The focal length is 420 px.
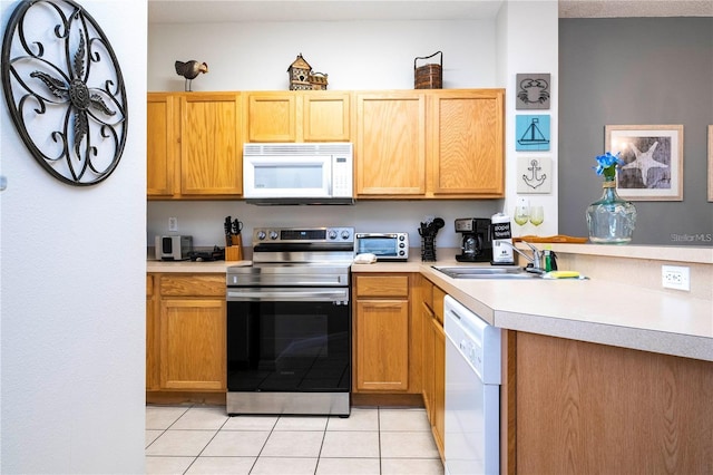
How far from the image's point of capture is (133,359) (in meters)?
1.35

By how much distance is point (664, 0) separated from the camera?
9.79 feet

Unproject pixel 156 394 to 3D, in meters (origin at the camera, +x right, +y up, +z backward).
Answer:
(-1.32, -1.04, -2.81)

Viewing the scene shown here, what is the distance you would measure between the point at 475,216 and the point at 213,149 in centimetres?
201

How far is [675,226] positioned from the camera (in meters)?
3.17

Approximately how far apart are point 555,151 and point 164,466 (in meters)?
2.98

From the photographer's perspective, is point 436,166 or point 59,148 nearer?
point 59,148

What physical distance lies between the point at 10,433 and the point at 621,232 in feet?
7.08

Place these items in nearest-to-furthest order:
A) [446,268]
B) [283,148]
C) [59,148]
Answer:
[59,148] → [446,268] → [283,148]

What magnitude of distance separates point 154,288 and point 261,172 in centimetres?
103

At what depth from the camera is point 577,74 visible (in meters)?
3.20

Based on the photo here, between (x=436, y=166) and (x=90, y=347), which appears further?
(x=436, y=166)

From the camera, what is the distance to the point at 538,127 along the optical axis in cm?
291

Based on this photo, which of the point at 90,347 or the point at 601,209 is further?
the point at 601,209

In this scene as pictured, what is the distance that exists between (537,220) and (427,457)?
1.58m

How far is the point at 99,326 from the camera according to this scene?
3.92ft

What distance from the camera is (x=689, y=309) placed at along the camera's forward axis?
1.07m

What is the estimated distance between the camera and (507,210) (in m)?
2.96

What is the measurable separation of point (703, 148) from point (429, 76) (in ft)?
7.01

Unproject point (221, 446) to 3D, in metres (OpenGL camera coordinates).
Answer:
(-0.71, -1.10, -2.22)

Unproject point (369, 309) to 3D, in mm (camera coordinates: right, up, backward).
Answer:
(81, -456, -2689)

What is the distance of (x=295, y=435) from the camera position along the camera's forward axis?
2.36 meters

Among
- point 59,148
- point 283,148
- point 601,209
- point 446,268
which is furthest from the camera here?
point 283,148
